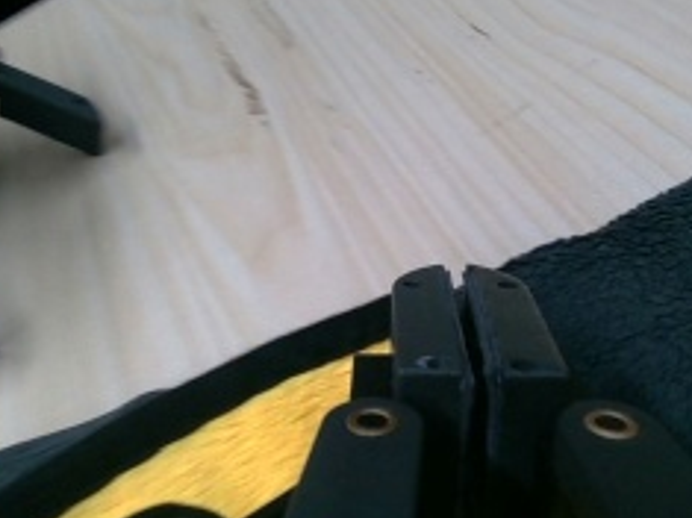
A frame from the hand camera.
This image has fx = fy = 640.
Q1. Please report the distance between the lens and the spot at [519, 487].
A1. The camera sees the spot at [519, 487] at a depth of 7.5 cm.

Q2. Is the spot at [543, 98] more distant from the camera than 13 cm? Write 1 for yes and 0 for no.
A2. 1

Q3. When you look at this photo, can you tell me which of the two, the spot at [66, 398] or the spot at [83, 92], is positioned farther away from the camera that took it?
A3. Of the spot at [66, 398] and the spot at [83, 92], the one sitting further away is the spot at [83, 92].

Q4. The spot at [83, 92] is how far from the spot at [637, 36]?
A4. The spot at [83, 92] lies at a distance from the spot at [637, 36] of about 23.1 cm.

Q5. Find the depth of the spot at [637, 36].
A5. The camera's distance to the spot at [637, 36] comes out to 19.5 cm.

